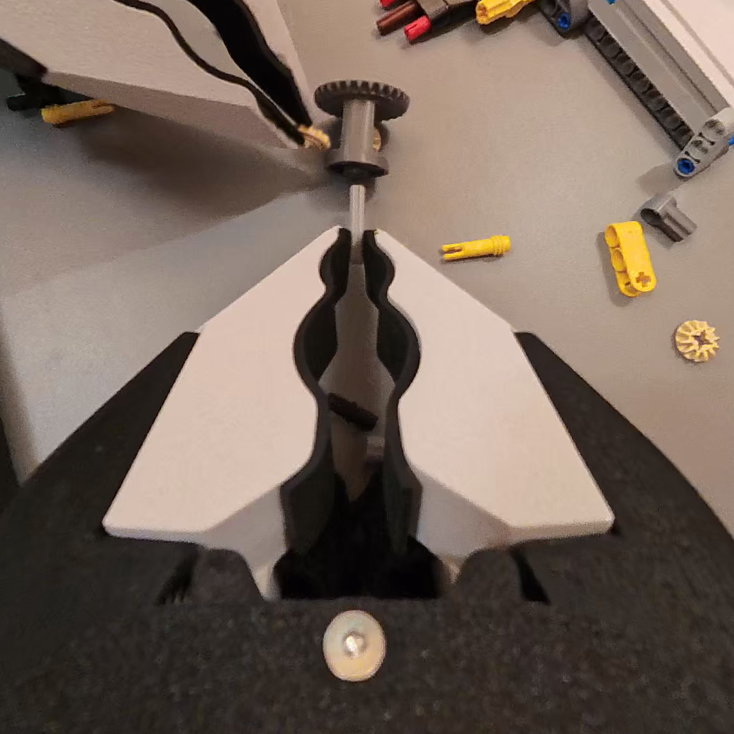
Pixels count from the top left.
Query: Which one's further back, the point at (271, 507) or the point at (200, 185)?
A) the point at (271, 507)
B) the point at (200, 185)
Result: B
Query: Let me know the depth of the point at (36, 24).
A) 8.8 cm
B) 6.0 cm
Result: A
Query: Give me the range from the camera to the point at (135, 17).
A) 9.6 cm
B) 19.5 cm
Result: A
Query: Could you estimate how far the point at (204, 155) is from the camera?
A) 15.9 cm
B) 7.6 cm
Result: A
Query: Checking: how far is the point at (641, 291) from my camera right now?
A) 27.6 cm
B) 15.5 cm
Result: B
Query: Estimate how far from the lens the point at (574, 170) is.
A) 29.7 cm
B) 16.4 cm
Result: B
